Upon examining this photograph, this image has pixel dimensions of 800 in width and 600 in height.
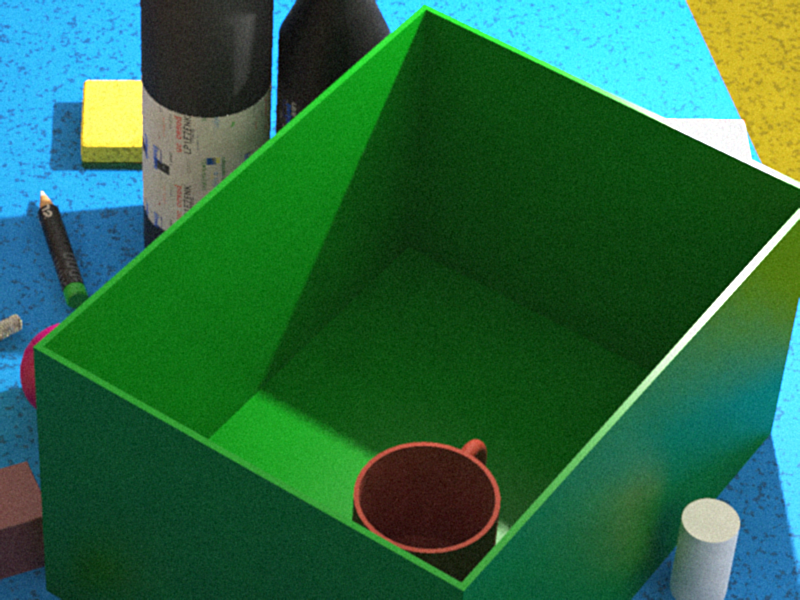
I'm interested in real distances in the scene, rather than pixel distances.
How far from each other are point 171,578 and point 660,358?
16.39 inches

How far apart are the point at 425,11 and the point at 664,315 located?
25.9 centimetres

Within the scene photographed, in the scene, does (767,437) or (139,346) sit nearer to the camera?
(139,346)

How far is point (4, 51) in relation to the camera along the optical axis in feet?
7.190

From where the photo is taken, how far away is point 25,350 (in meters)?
1.905

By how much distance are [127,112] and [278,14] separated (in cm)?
18.6

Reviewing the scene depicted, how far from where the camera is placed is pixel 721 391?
1804 millimetres

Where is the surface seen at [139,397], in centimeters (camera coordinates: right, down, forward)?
(-16.3, 6.1, 180.3)

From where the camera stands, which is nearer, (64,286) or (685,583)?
(685,583)

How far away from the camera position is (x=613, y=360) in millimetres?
1988

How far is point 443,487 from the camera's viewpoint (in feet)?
5.989

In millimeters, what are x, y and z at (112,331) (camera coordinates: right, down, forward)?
(-172, 19, 1733)

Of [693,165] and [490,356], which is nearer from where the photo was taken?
[693,165]

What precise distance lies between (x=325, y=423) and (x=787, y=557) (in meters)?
0.318

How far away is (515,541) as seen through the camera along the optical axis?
159.2cm

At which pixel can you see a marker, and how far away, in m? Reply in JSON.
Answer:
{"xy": [61, 253], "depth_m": 2.017}

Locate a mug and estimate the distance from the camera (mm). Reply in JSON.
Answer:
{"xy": [431, 503], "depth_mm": 1838}

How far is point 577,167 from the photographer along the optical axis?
1.907 m

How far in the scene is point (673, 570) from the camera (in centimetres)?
183.7
